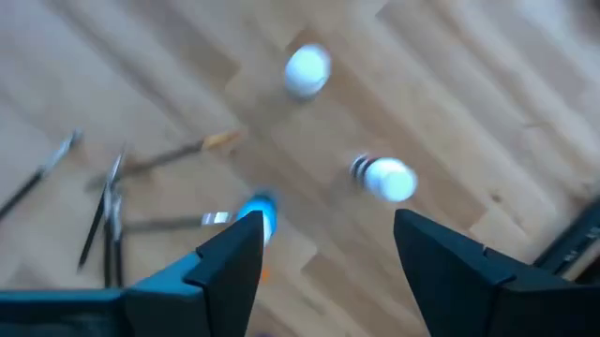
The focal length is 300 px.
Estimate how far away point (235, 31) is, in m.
0.305
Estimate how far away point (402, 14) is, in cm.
31.7
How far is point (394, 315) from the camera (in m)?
0.353
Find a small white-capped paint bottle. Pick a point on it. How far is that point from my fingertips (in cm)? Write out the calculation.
Where the fingertips would meet: at (335, 219), depth: about 10.9 cm
Small white-capped paint bottle: at (380, 173), depth: about 24.5 cm
Ahead = object depth - fingertip depth = 24.5 - 10.9 = 13.6 cm
Right of the fingertips: about 4.9 cm
Down from the fingertips: about -1.4 cm
Total distance = sqrt(ahead^2 + right^2 + down^2) = sqrt(13.6^2 + 4.9^2 + (-1.4)^2) = 14.5 cm
